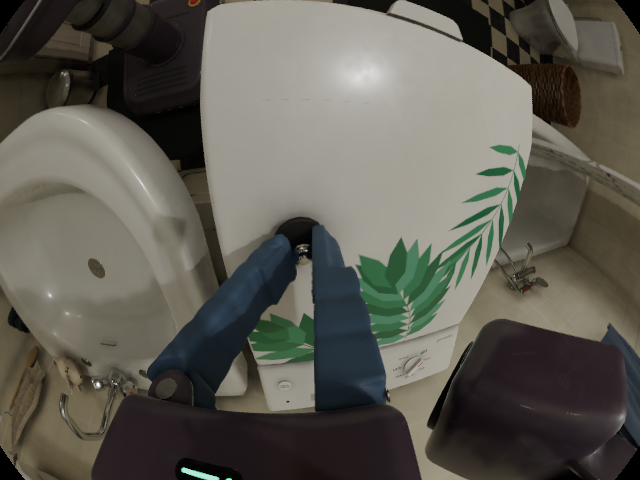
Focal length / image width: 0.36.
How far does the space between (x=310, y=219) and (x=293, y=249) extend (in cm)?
2.9

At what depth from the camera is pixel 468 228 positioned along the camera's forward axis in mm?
251

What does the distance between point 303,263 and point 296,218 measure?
0.037m

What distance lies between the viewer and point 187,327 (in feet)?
0.307

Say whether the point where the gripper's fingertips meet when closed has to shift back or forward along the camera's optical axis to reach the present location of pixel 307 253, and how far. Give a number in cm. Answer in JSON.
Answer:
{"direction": "back", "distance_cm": 2.0}

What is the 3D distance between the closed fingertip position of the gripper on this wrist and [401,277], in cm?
13.4

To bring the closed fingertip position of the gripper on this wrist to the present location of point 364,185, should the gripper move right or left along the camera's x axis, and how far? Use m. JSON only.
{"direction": "right", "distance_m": 0.043}

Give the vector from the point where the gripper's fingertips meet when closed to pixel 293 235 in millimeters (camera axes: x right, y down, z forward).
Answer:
(-18, -8, -6)

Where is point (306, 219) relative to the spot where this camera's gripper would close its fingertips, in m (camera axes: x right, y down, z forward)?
(-0.007, -0.021, -0.009)

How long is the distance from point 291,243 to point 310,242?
0.016m

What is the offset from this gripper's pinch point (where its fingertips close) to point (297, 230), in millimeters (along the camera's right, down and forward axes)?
(-14, -12, -7)

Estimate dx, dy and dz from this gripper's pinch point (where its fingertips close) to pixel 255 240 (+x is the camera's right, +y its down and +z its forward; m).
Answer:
(-0.055, -0.004, 0.010)

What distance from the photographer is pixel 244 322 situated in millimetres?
124

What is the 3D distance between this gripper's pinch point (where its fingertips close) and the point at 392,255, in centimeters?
9.9

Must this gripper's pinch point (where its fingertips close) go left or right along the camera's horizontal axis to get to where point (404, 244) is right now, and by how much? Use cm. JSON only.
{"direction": "right", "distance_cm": 9.7}

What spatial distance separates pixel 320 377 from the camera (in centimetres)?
6.1

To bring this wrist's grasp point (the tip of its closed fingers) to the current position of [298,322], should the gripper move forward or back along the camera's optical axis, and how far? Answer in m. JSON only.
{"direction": "forward", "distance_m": 0.081}

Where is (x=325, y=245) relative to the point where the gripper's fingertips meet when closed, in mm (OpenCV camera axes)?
(8, -1, -45)

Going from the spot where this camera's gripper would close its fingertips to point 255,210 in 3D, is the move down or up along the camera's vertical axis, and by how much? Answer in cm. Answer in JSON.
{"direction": "up", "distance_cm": 3.0}

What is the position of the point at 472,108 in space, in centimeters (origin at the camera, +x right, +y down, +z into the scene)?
(15.6, -13.5, 17.1)
